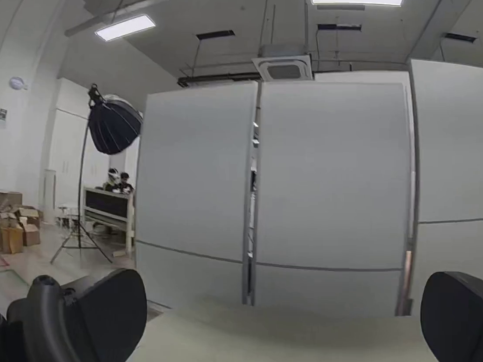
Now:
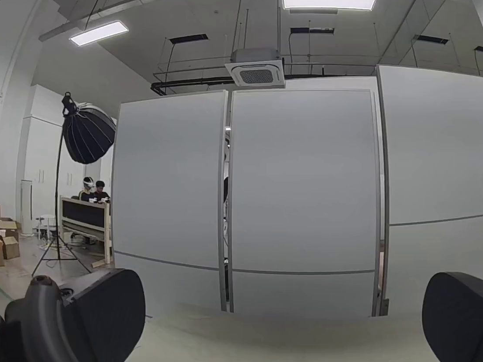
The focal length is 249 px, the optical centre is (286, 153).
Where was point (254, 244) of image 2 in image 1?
[279, 238]
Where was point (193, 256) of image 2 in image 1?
[216, 248]
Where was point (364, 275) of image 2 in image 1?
[390, 273]
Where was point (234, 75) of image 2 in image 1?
[261, 70]
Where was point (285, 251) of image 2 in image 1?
[310, 247]
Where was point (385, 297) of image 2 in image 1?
[409, 296]
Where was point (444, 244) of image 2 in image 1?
[472, 245]
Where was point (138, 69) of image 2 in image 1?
[165, 64]
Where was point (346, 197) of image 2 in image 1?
[375, 193]
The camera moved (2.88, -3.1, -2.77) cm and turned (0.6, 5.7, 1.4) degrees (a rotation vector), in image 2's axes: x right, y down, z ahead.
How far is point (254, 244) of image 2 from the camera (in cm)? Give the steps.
Match in image 1: (279, 238)
Lens distortion: small
Without the rotation = (279, 238) rotated by (-0.6, -5.7, -1.4) degrees = (256, 242)
Shift in x = 256 - 254 = 2 px, too small to triangulate
Depth by eye ≈ 153.0 cm
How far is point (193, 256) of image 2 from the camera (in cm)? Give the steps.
Match in image 1: (216, 248)
Lens distortion: too large to triangulate
Depth by eye ≈ 153.2 cm
